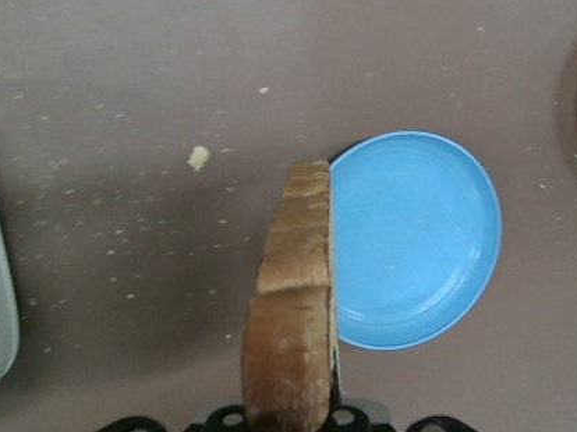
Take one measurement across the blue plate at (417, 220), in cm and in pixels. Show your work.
Real size ≈ 19.7 cm
Opposite edges: (411, 131), (423, 341)
Size in the image = √((423 - 411)² + (341 - 131)²) = 210 px
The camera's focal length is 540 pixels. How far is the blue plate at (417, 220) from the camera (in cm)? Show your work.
Depth = focal length · real size / size in the image = 540 · 19.7 / 210 = 50.7 cm
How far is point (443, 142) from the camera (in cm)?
47.0
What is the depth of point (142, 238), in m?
0.427
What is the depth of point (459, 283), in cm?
51.0
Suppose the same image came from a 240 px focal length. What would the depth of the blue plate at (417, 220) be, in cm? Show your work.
Depth = focal length · real size / size in the image = 240 · 19.7 / 210 = 22.5 cm
